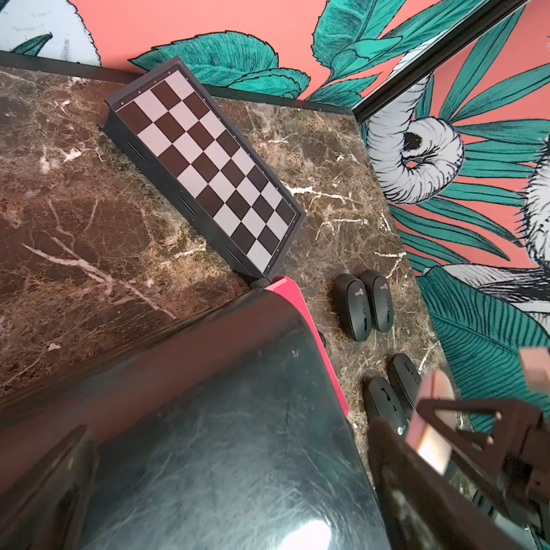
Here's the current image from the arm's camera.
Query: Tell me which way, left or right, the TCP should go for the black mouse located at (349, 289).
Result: For the black mouse located at (349, 289), it's right.
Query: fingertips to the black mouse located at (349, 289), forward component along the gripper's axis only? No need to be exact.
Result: About 32 cm along the axis.
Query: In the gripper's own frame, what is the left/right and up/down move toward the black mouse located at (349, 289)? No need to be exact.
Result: It's 17 cm to the right and 14 cm down in the gripper's frame.
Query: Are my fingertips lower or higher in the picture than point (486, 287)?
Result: The fingertips are lower in the picture.
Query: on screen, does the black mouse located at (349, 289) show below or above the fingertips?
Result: The black mouse located at (349, 289) appears above the fingertips in the frame.
